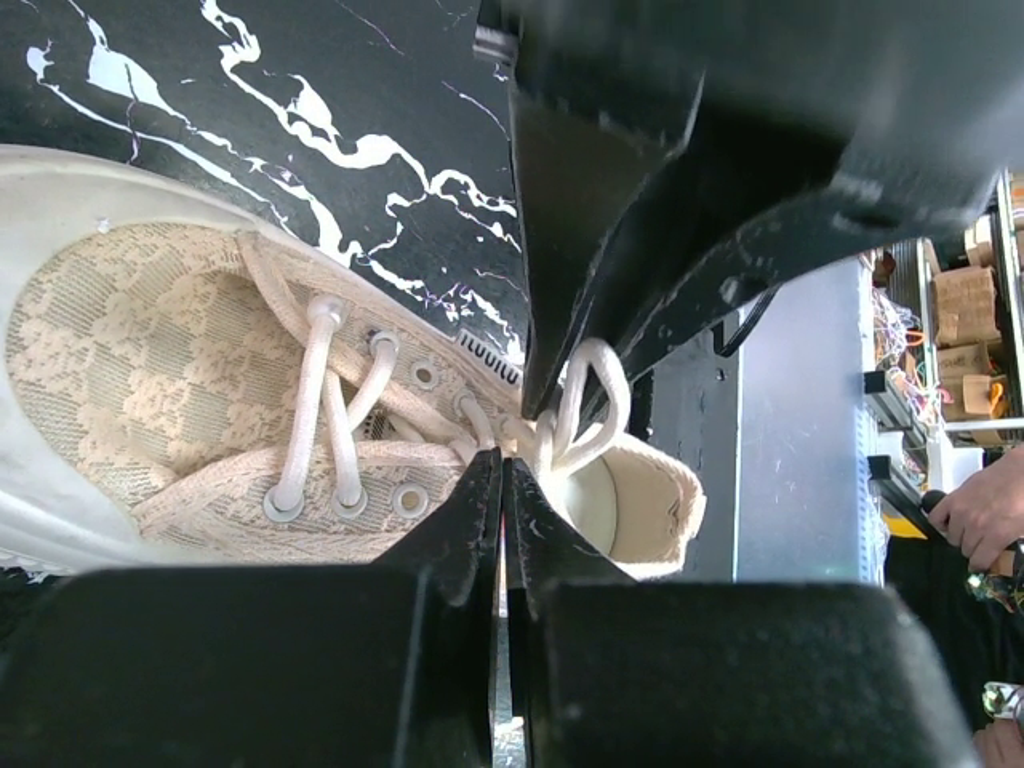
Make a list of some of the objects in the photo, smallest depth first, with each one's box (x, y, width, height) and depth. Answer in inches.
- cardboard box: [942, 374, 60, 48], 127.5 in
- cardboard box: [938, 342, 52, 42], 130.8 in
- cardboard box: [933, 267, 67, 80], 132.0 in

